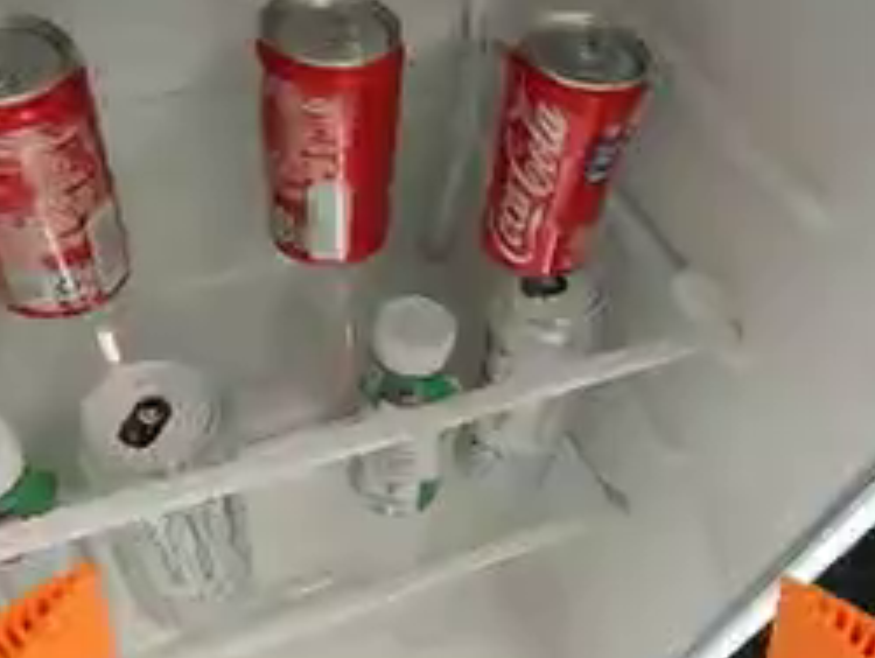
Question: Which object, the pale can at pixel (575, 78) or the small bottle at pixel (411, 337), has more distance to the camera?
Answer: small bottle

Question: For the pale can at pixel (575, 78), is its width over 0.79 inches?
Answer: yes

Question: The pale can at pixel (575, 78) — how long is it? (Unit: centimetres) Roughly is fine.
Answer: 11

